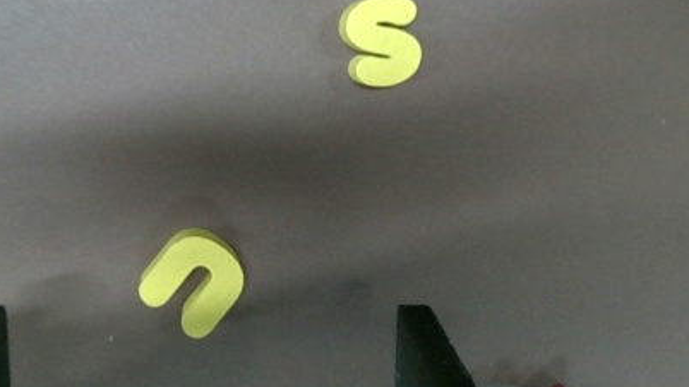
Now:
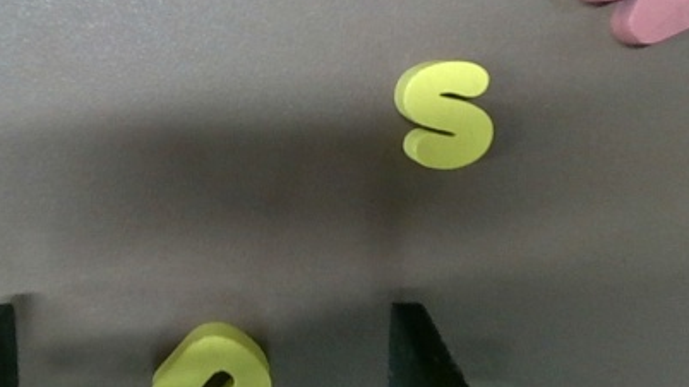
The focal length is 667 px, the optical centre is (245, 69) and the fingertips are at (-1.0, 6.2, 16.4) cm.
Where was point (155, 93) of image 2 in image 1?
[133, 31]
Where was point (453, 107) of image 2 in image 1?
[388, 34]
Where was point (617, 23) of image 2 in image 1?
out of view
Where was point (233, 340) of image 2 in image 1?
[209, 239]
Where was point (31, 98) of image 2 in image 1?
[25, 39]
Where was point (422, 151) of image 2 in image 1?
[364, 73]
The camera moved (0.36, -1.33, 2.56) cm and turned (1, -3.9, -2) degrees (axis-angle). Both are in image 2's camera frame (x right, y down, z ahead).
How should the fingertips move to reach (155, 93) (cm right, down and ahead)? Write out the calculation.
In image 1: (133, 31)
Lens distortion: small
With the camera's turn undone = (133, 31) rotated by (-1, 3.9, 2) degrees = (180, 40)
Disparity in y = 40 − 93 = -53 px
Pixels from centre = 40 − 69 = -29 px
Depth = (focal length × move down − pixels from centre × move ahead) ÷ disparity = (667 × (-1.33) − (-29) × 2.56) ÷ (-53) = (-887.11 − (-74.24)) ÷ (-53) = -812.87 ÷ (-53) = 15.3 cm
Right of the camera = (x − centre x) × depth ÷ focal length = (155 − 245) × 15.3 ÷ 667 = -2.1 cm
Down from the camera = (y − centre y) × depth ÷ focal length = (93 − 69) × 15.3 ÷ 667 = 0.6 cm
From the fingertips = (right, down, depth) − fingertips = (-2.1, 0.6, 15.3) − (-1.0, 6.2, 16.4) = (-1.1, -5.6, -1.1) cm
Is that point where the fingertips would close? no
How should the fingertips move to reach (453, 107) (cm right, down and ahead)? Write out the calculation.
In image 1: (388, 34)
Lens distortion: small
With the camera's turn undone = (388, 34) rotated by (-1, 3.9, 2) degrees = (437, 51)
Disparity in y = 51 − 107 = -56 px
Pixels from centre = 51 − 69 = -18 px
Depth = (focal length × move down − pixels from centre × move ahead) ÷ disparity = (667 × (-1.33) − (-18) × 2.56) ÷ (-56) = (-887.11 − (-46.08)) ÷ (-56) = -841.03 ÷ (-56) = 15.0 cm
Right of the camera = (x − centre x) × depth ÷ focal length = (453 − 245) × 15.0 ÷ 667 = 4.7 cm
Down from the camera = (y − centre y) × depth ÷ focal length = (107 − 69) × 15.0 ÷ 667 = 0.9 cm
From the fingertips = (right, down, depth) − fingertips = (4.7, 0.9, 15.0) − (-1.0, 6.2, 16.4) = (5.7, -5.3, -1.4) cm
Is that point where the fingertips would close? no
